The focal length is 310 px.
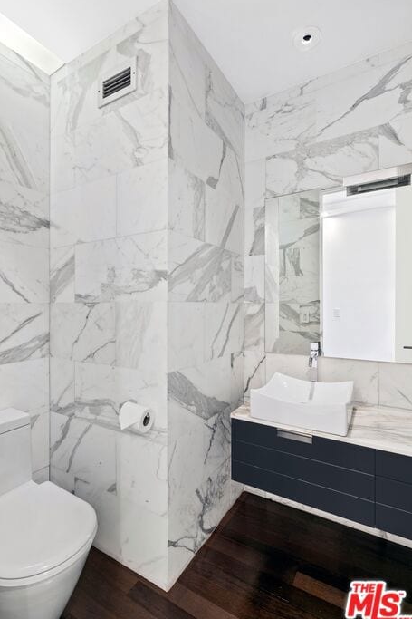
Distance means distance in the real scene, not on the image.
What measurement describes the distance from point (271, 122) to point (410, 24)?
0.79 meters

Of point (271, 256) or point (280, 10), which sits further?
point (271, 256)

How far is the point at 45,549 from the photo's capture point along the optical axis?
1.13 meters

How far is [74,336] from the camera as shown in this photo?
172 centimetres

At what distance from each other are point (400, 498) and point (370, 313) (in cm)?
91

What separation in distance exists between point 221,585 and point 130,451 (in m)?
0.73

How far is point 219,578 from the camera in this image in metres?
1.48

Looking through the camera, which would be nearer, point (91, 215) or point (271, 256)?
point (91, 215)

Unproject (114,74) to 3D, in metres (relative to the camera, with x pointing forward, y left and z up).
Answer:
(1.52, 0.45, 1.14)

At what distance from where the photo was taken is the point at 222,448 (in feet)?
6.17

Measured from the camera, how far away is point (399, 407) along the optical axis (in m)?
1.71

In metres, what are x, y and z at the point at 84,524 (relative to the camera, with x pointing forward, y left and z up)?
(1.26, 0.49, -0.86)

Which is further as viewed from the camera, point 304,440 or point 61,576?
point 304,440

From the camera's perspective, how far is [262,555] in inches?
63.7

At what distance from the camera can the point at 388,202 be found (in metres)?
1.73

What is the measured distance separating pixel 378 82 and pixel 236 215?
103 centimetres

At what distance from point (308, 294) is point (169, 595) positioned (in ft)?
5.45

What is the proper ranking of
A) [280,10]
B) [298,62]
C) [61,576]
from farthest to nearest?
[298,62], [280,10], [61,576]

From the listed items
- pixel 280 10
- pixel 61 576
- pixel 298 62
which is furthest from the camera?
pixel 298 62

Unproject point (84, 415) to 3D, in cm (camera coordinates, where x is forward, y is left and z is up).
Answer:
(168, 65, -57)

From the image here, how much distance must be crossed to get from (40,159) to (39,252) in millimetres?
542

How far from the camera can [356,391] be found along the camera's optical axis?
182 cm

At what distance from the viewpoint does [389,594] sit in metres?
1.41
